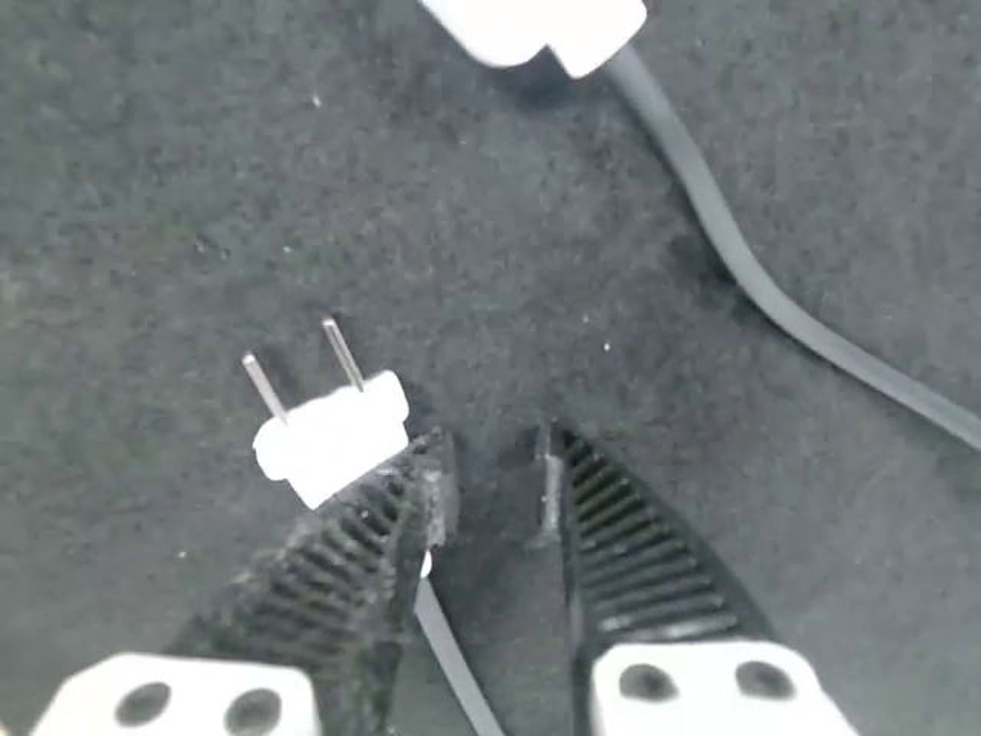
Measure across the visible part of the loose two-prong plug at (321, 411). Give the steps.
Actual span ≈ 2.6 cm
Edges: (252, 443), (397, 378)
Apparent span = √((397 − 252)² + (443 − 378)²) = 159 px
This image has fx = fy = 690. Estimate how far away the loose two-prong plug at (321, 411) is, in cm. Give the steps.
Distance = focal length × actual span / apparent span = 690 × 2.6 / 159 = 11.3 cm
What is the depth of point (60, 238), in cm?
9.4
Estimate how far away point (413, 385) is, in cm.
11.4
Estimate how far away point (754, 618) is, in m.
0.082
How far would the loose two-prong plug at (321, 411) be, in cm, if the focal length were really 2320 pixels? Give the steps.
Distance = focal length × actual span / apparent span = 2320 × 2.6 / 159 = 37.9 cm
